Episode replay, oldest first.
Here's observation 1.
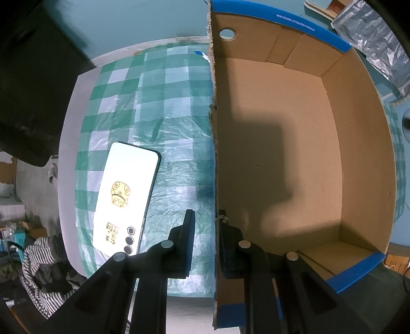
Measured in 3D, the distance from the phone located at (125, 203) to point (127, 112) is 12.6 cm.
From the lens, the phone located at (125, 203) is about 17.9 cm away.
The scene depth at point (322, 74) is 18.9 cm.
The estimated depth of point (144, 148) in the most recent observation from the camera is 18.8 cm.
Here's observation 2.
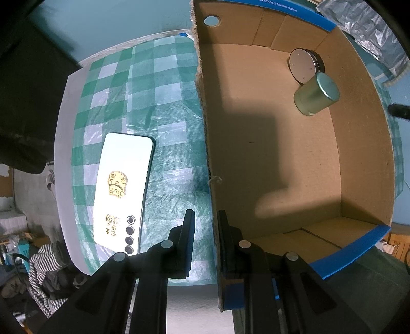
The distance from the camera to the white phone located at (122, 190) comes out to 17.8 cm.
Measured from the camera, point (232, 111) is 18.8 cm away.
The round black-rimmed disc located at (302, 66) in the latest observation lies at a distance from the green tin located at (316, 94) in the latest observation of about 6.5 cm.
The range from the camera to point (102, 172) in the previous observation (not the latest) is 18.9 cm.
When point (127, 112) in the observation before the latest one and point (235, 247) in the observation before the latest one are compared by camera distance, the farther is point (127, 112) in the observation before the latest one.
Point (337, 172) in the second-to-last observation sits 18.6 cm from the camera.
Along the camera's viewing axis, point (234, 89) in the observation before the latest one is 19.7 cm out.
